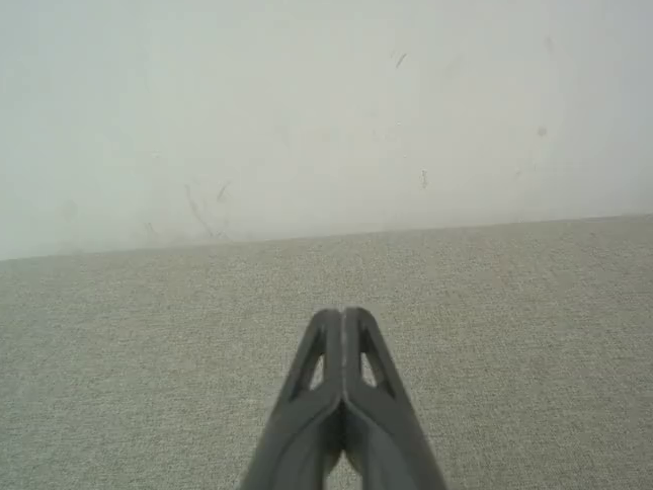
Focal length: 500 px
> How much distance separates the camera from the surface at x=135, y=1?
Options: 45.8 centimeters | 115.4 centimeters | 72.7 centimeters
45.8 centimeters
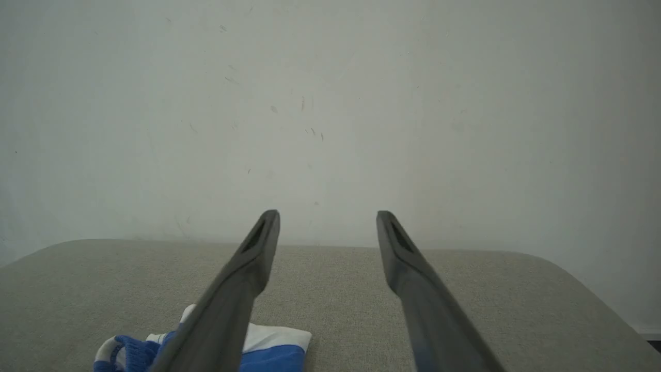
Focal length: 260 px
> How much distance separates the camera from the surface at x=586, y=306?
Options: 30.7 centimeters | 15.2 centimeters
30.7 centimeters
